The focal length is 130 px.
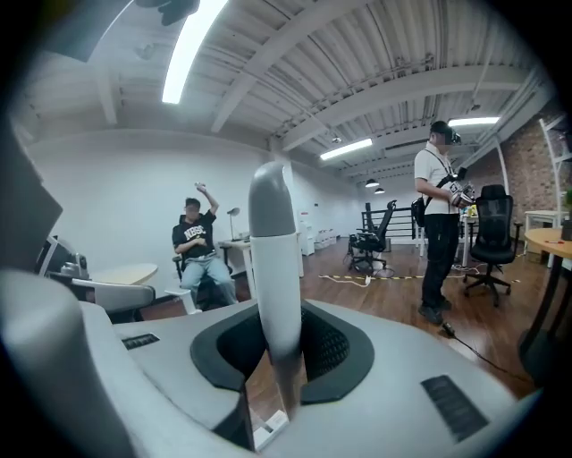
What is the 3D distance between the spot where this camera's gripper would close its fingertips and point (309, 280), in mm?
3371

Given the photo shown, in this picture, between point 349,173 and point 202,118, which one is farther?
point 349,173

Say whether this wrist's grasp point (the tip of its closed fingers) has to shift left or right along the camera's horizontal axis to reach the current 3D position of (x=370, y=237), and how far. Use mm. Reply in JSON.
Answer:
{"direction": "right", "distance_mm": 2131}

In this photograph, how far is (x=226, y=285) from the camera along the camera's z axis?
1.848 meters

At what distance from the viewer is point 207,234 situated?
91.87 inches

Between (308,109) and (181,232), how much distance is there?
4.387 metres

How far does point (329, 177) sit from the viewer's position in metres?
7.974

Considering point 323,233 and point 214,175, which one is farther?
point 323,233

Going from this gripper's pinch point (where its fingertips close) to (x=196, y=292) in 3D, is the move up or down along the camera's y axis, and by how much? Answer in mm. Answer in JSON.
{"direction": "down", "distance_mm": 923}

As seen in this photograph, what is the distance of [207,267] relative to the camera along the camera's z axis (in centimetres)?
200.0

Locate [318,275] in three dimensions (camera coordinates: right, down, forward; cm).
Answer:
(87.8, 130.3, 334.1)

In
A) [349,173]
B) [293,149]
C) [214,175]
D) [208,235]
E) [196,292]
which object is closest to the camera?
[196,292]

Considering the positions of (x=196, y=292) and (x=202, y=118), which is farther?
(x=202, y=118)

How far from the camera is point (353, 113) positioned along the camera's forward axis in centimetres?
267.5

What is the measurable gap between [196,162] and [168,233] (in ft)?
6.119

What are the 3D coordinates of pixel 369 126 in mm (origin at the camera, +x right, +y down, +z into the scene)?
(3118, -3640, 3847)

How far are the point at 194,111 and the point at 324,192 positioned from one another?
695.0 cm

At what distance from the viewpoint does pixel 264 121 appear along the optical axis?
3557 mm

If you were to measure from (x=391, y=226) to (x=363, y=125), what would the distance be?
178.17 inches

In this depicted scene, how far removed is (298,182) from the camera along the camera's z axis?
19.657ft

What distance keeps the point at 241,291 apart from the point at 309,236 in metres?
3.456

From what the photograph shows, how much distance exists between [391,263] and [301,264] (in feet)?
8.451

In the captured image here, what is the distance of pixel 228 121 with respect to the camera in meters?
3.273

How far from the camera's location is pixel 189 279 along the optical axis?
1649 mm

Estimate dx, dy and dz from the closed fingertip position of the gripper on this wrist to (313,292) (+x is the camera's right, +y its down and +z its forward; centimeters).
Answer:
(59.2, 130.8, 248.3)

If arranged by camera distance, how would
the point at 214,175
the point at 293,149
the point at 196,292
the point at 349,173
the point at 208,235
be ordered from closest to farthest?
the point at 196,292, the point at 208,235, the point at 214,175, the point at 293,149, the point at 349,173

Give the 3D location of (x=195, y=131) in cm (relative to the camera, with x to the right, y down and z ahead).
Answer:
(-236.4, -248.1, 278.4)
